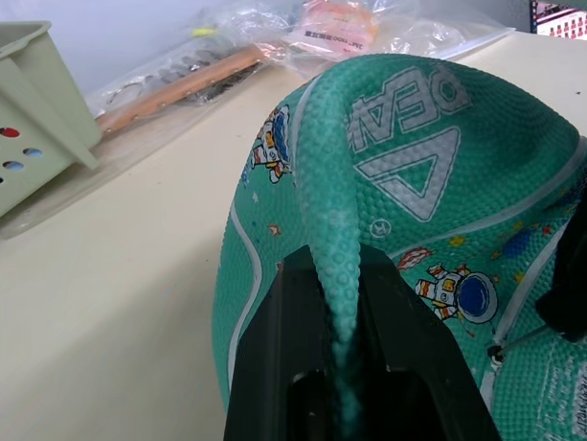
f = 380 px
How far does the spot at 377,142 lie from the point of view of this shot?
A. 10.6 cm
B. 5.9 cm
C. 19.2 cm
A
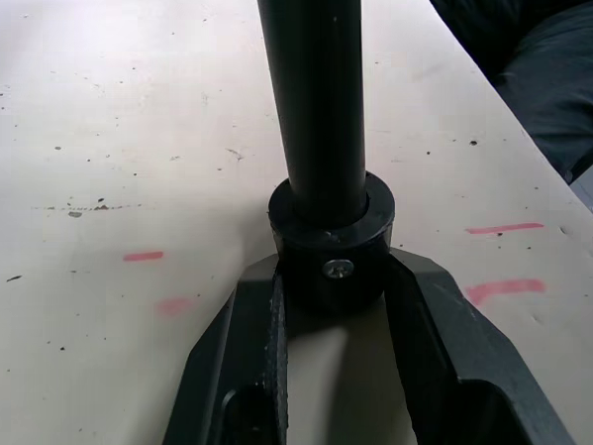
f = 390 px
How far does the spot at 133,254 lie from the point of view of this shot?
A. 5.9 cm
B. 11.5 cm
B
